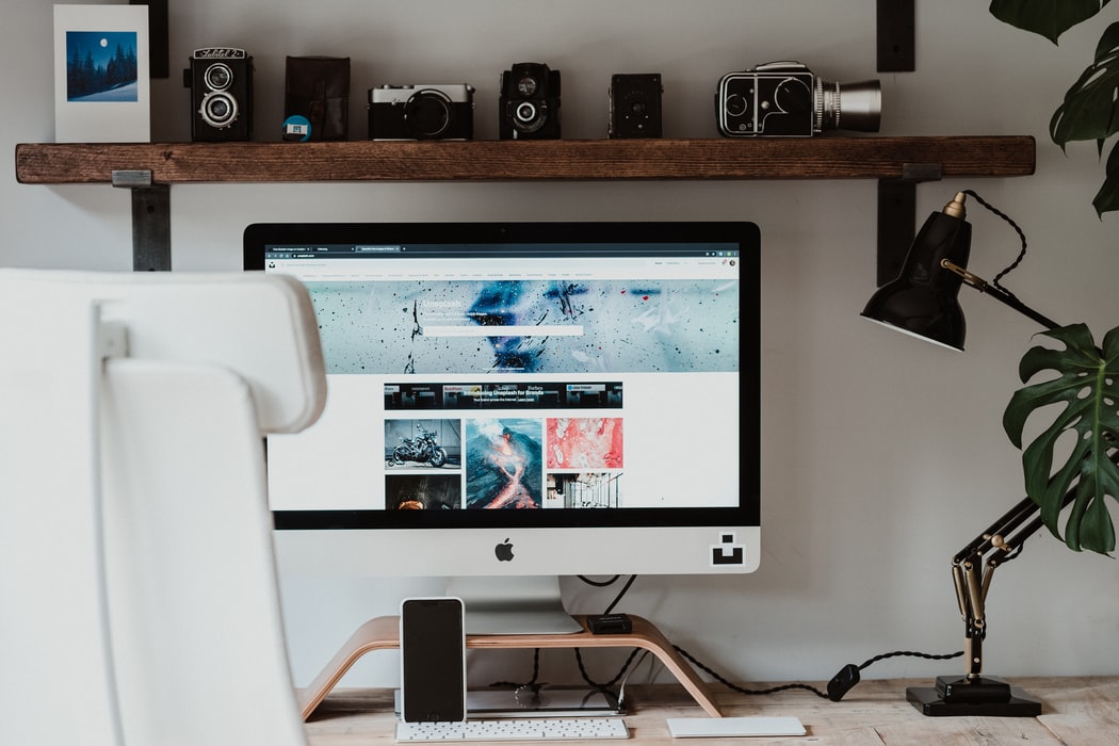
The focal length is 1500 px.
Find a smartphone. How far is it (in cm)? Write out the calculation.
Position in the image: (433, 660)
Edge pixels: (432, 598), (433, 722)
Apparent span = √((433 − 432)² + (722 − 598)²) = 124 px
Real span ≈ 14.9 cm
Depth = focal length × real span / apparent span = 1500 × 14.9 / 124 = 180.2 cm
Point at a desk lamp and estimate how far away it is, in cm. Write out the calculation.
Position in the image: (1009, 532)
Edge pixels: (938, 213), (987, 715)
Apparent span = √((987 − 938)² + (715 − 213)²) = 504 px
Real span ≈ 61.2 cm
Depth = focal length × real span / apparent span = 1500 × 61.2 / 504 = 182.1 cm
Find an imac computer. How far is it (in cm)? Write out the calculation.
Position in the image: (521, 405)
Edge pixels: (271, 436), (759, 396)
Apparent span = √((759 − 271)² + (436 − 396)²) = 490 px
Real span ≈ 60.5 cm
Depth = focal length × real span / apparent span = 1500 × 60.5 / 490 = 185.2 cm
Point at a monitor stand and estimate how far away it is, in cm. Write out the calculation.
Position in the image: (513, 641)
Edge pixels: (331, 658), (680, 654)
Apparent span = √((680 − 331)² + (658 − 654)²) = 349 px
Real span ≈ 42.9 cm
Depth = focal length × real span / apparent span = 1500 × 42.9 / 349 = 184.4 cm
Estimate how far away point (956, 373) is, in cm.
202.6
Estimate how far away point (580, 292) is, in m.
1.86
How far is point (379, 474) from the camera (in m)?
1.85
